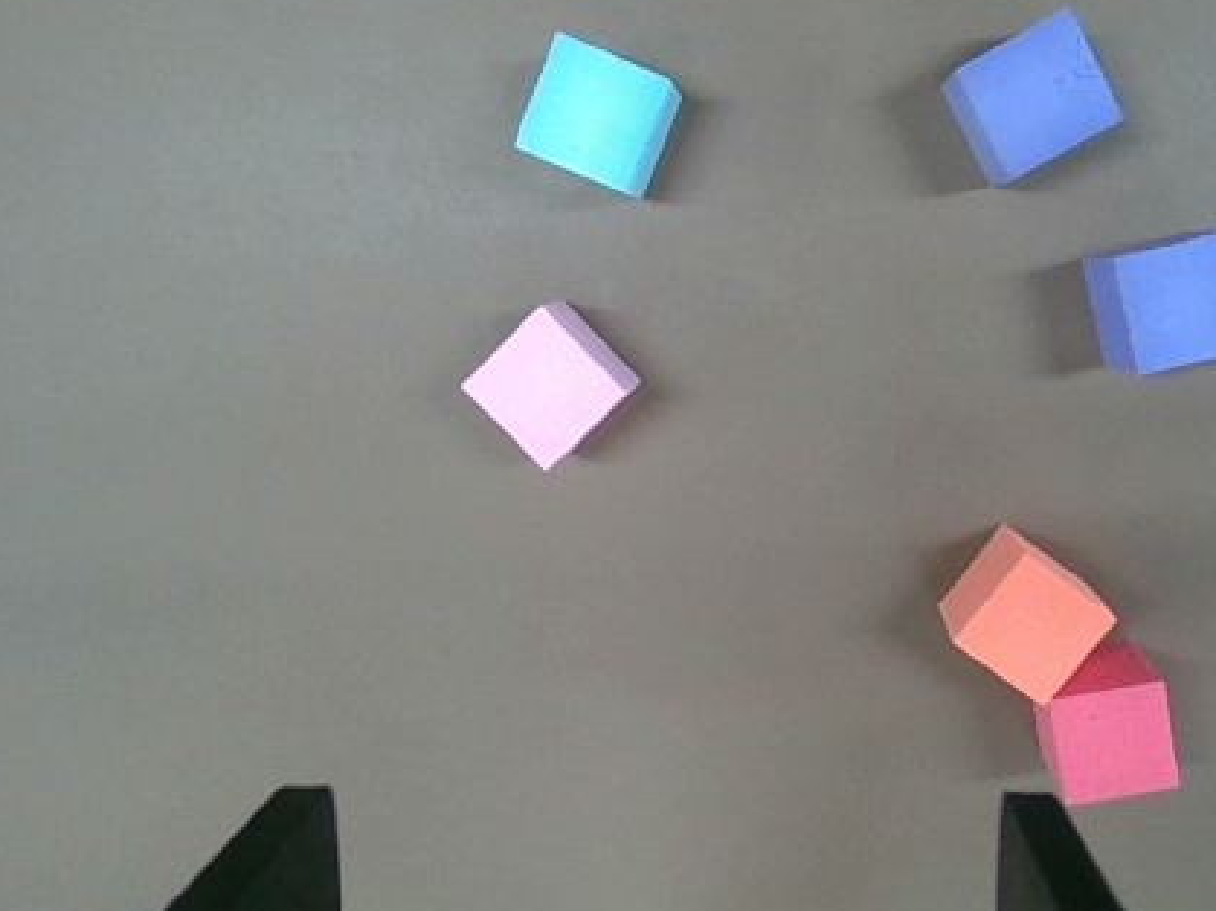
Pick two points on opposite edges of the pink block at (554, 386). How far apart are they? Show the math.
Real span ≈ 6.1 cm
Endpoints: (508, 340), (594, 426)
Span in pixels = √((594 - 508)² + (426 - 340)²) = 122 px
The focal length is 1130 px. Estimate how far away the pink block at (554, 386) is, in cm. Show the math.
Depth = focal length × real span / span in pixels = 1130 × 6.1 / 122 = 56.5 cm
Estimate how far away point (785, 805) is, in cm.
66.3
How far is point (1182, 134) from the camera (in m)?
0.595
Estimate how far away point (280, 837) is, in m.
0.134
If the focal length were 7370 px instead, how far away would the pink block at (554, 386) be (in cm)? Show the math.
Depth = focal length × real span / span in pixels = 7370 × 6.1 / 122 = 368.5 cm
